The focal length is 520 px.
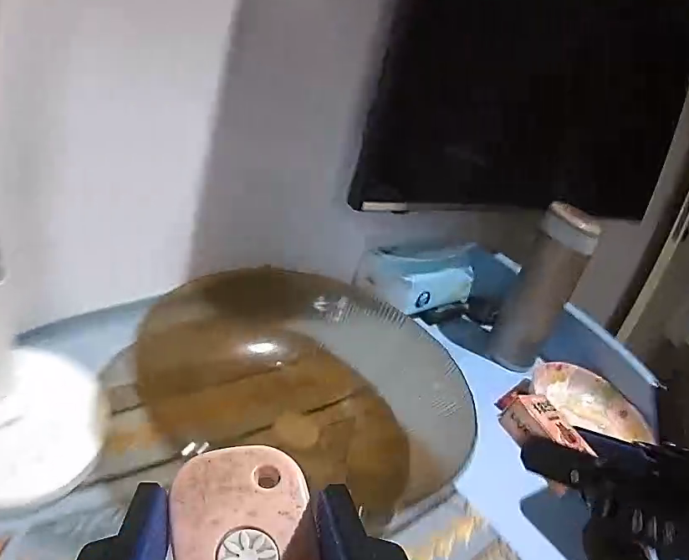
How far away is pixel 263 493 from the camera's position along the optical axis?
111mm

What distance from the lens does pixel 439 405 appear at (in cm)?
42.9

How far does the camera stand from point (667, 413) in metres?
0.352

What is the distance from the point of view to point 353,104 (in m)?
0.519

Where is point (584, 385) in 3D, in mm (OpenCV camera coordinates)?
(311, 119, 597)

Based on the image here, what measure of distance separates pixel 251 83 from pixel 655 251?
6.144ft

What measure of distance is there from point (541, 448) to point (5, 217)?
0.397 m

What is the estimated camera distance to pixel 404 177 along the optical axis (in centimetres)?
46.3

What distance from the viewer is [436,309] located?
2.158 feet

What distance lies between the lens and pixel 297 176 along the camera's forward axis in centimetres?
52.3

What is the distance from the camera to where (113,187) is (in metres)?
0.394

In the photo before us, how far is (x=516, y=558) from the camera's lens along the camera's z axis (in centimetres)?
35.9

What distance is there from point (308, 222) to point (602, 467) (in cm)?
42.8

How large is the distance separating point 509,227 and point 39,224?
0.729 meters

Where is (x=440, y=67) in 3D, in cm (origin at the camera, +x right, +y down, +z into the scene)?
(9.0, -18.7, 42.3)

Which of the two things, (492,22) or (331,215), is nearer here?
(492,22)

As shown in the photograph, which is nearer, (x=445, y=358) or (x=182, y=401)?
(x=182, y=401)

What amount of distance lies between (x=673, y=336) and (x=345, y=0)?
2321mm

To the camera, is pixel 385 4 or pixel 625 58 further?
pixel 625 58

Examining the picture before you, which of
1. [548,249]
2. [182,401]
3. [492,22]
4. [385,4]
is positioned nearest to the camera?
[182,401]

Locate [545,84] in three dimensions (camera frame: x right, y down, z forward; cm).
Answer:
(24.0, -22.9, 53.7)

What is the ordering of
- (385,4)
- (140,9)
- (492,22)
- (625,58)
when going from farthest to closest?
(625,58), (385,4), (492,22), (140,9)

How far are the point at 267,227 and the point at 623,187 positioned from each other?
719 mm
